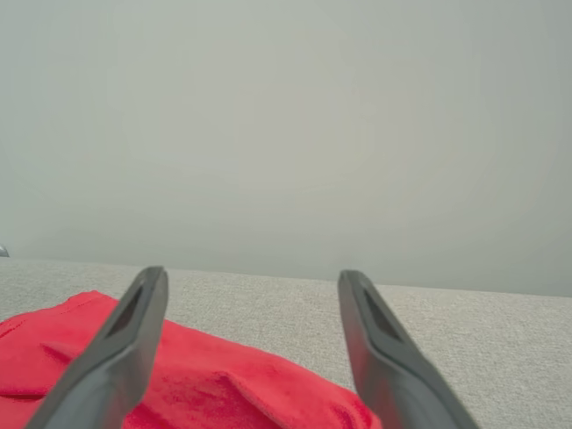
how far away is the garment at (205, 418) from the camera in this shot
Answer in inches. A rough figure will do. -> 8 inches.
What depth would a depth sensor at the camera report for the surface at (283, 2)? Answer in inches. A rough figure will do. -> 22 inches.
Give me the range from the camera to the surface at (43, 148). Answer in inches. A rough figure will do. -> 29 inches.
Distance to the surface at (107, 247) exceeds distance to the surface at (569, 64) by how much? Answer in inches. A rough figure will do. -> 9 inches.
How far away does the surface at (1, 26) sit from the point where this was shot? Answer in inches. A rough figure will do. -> 26 inches.
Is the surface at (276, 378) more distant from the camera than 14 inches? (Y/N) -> N.
